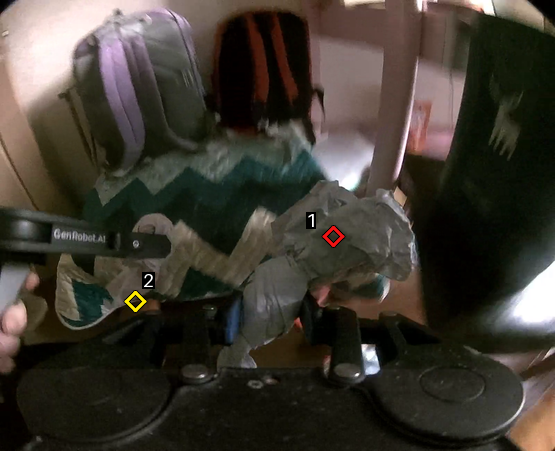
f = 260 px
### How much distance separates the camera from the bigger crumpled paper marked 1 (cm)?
11.4

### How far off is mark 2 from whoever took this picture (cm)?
56.1

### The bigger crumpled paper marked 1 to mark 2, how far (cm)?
60.4

